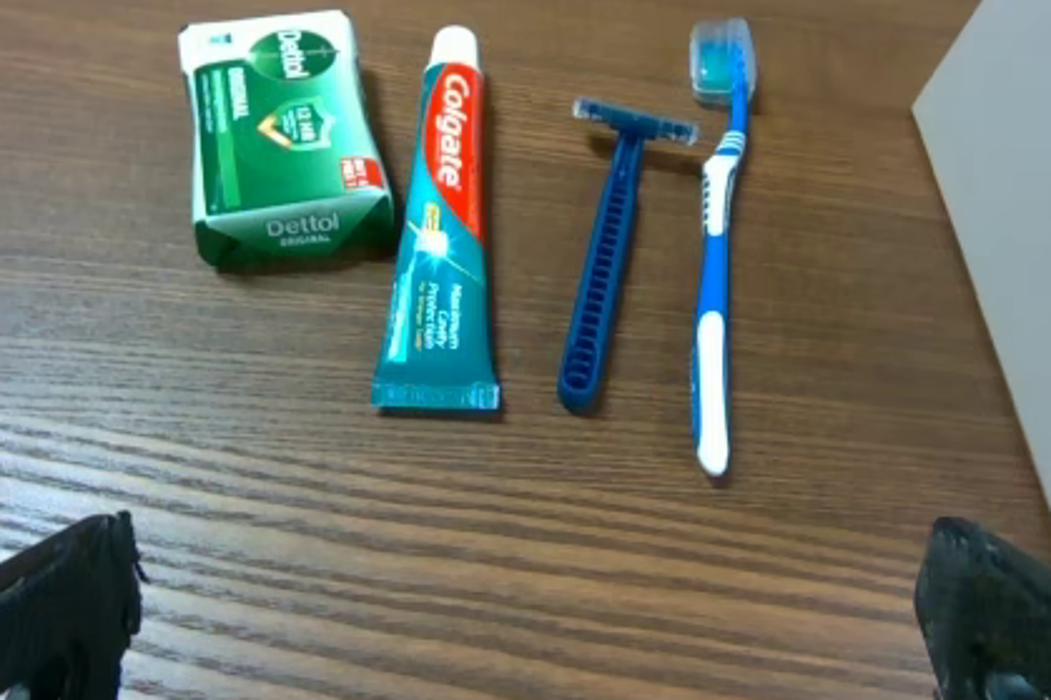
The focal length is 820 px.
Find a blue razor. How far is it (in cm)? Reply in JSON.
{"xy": [640, 126], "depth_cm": 28.4}
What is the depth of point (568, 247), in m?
0.27
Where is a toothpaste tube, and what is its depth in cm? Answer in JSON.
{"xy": [435, 375], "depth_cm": 22.4}
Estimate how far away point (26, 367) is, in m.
0.22
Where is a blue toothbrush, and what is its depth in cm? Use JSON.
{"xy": [718, 43], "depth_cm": 32.2}
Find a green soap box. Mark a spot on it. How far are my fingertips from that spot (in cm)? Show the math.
Where the fingertips would meet: at (526, 556), depth ~ 9.5 cm
Green soap box: at (289, 176), depth ~ 23.5 cm
Forward = object depth - fingertip depth = 23.5 - 9.5 = 14.0 cm
Right of the fingertips ~ -7.0 cm
Down from the fingertips ~ -6.0 cm
Distance = sqrt(forward**2 + right**2 + down**2) = sqrt(14.0**2 + (-7.0)**2 + (-6.0)**2) = 16.8 cm
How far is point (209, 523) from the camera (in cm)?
20.1
